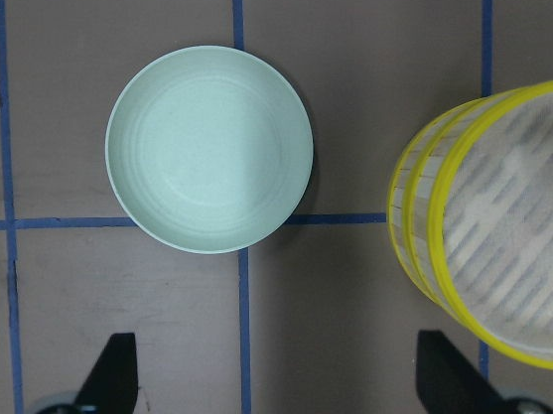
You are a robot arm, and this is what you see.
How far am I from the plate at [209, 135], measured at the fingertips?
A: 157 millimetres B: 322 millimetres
B
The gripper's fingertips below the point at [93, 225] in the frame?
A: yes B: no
A
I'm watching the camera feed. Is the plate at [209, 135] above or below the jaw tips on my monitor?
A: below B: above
B
